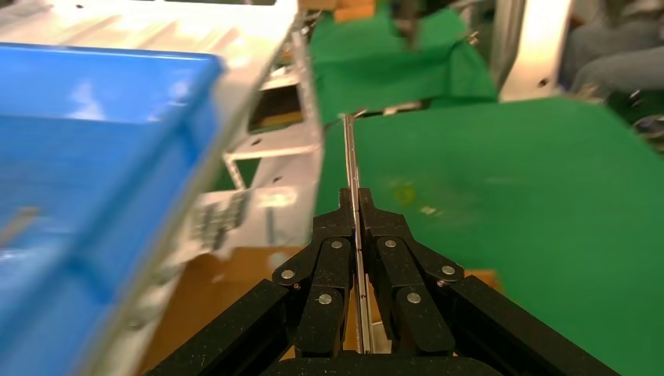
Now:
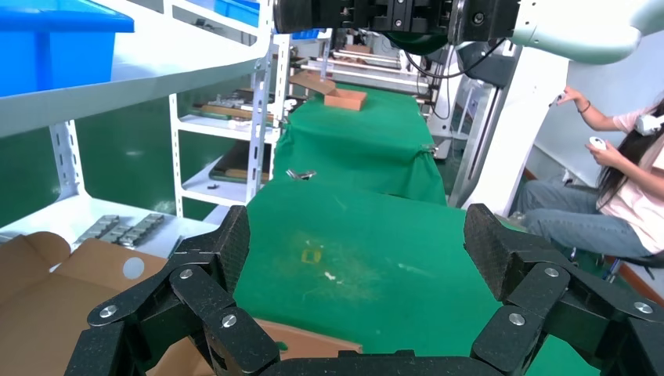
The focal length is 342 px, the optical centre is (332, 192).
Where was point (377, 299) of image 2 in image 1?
[479, 218]
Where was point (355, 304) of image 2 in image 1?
[462, 228]
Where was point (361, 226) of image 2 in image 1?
[435, 154]
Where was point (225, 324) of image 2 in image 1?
on the gripper
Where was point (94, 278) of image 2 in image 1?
[251, 273]
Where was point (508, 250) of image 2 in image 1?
on the gripper
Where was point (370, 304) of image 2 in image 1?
[475, 224]
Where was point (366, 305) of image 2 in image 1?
[472, 227]
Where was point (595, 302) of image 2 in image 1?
on the gripper
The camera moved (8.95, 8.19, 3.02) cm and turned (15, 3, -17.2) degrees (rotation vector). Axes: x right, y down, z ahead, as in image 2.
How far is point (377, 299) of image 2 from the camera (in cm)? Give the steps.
Same point in image 1: (479, 218)
Lens distortion: small
Without the rotation = (479, 218) rotated by (-15, -3, 17.2) degrees = (440, 352)
Shift in x = 440 - 377 = 63 px
Pixels from centre = 440 - 332 = 108 px
Depth = (focal length * move right - pixels from centre * move ahead) / shift = (342 * 8.95 - 108 * 3.02) / 63 = (3060.9 - 326.16) / 63 = 2734.74 / 63 = 43.4 cm
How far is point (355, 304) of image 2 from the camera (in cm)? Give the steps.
Same point in image 1: (462, 228)
Lens distortion: small
Without the rotation = (462, 228) rotated by (-15, -3, 17.2) degrees = (420, 358)
Shift in x = 420 - 355 = 65 px
Pixels from centre = 420 - 332 = 88 px
Depth = (focal length * move right - pixels from centre * move ahead) / shift = (342 * 8.95 - 88 * 3.02) / 65 = (3060.9 - 265.76) / 65 = 2795.14 / 65 = 43.0 cm
